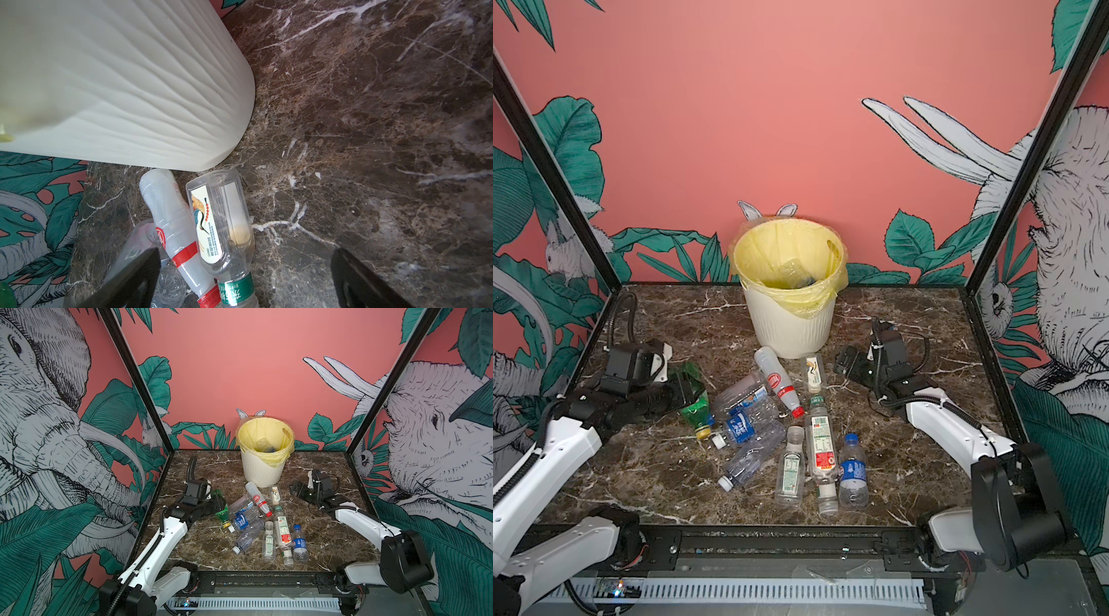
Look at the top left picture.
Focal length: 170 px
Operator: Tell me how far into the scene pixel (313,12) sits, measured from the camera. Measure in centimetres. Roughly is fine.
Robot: That's 24cm.
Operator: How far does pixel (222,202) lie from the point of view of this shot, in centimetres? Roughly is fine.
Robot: About 19cm.
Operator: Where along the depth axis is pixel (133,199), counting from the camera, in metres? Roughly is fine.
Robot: Maybe 0.40m.
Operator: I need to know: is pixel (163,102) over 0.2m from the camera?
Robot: Nope
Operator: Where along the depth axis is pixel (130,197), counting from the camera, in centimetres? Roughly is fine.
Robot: Estimated at 41cm.
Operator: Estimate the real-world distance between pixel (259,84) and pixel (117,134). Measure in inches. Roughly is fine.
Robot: About 8in, straight-line.
